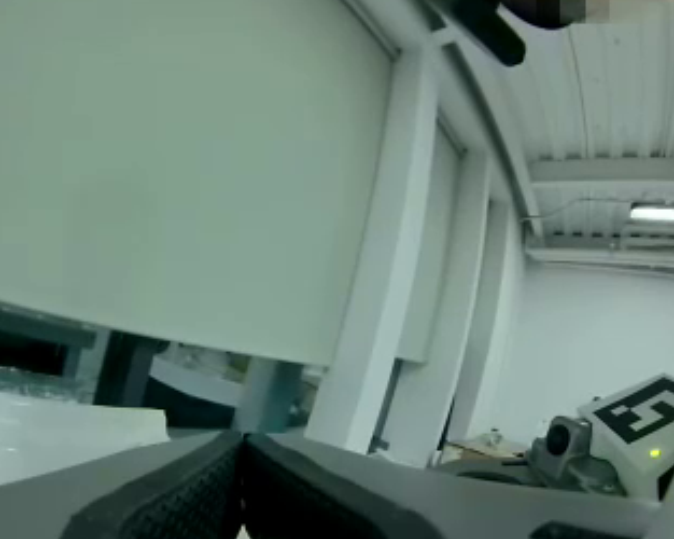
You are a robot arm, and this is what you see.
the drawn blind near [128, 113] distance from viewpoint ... 62.1 centimeters
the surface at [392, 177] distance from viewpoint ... 140.0 centimeters
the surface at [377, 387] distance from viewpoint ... 132.4 centimeters
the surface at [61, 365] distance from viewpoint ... 89.7 centimeters
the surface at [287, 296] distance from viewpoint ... 108.5 centimeters
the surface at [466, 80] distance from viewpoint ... 176.5 centimeters
